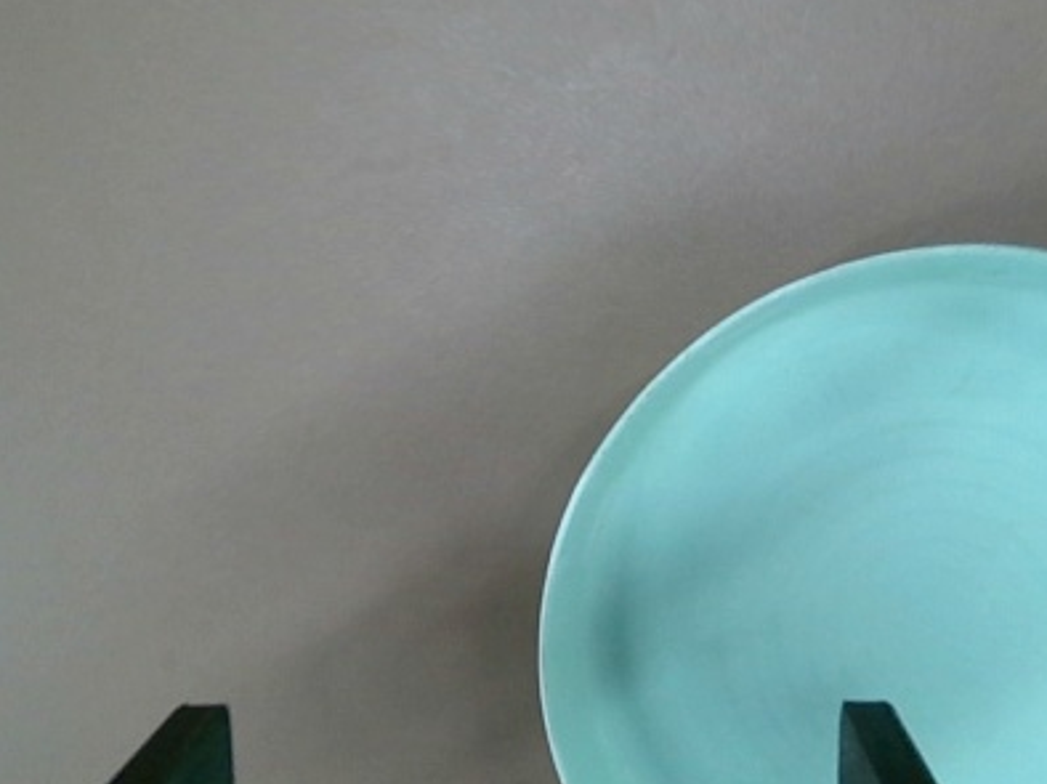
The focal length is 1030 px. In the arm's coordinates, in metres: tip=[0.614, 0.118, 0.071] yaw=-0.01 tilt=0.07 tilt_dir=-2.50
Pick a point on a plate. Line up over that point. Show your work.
Plate: at (992, 487)
Spot straight below the gripper: (575, 564)
Offset right in the image ≈ 0.097 m
Offset up in the image ≈ 0.015 m
Image right, in the arm's axes = (cos(yaw), sin(yaw)) = (cos(-0.01), sin(-0.01)) = (1.000, -0.010)
Image up, in the arm's axes = (-sin(yaw), cos(yaw)) = (0.010, 1.000)
Move = offset right × image right + offset up × image up = 0.097 × (1.000, -0.010) + 0.015 × (0.010, 1.000) = (0.097, 0.014) m
New position = tip + move = (0.614, 0.118) + (0.097, 0.014) = (0.711, 0.132) m
Length of the move = √(0.097² + 0.014²) = 0.098 m
Lined up before moving (within 0.02 m)? 0.098 ≥ 0.02, so no
